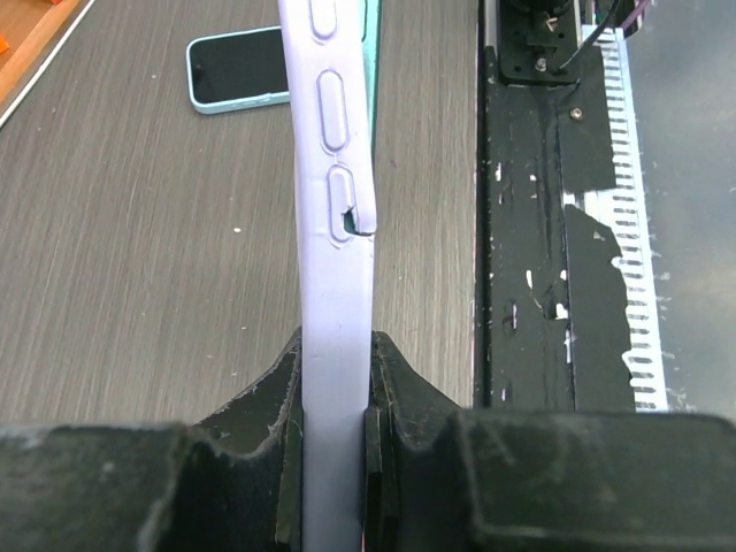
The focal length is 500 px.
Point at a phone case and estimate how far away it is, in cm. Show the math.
Position in the image: (344, 217)
Opposite edges: (300, 276), (372, 273)
Apparent size = √((372 - 300)² + (276 - 273)²) = 72 px
Actual size ≈ 1.2 cm
Depth = focal length · actual size / apparent size = 500 · 1.2 / 72 = 8.3 cm
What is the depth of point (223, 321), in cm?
37.6
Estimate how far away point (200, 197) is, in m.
0.408
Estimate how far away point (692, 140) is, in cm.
42.0
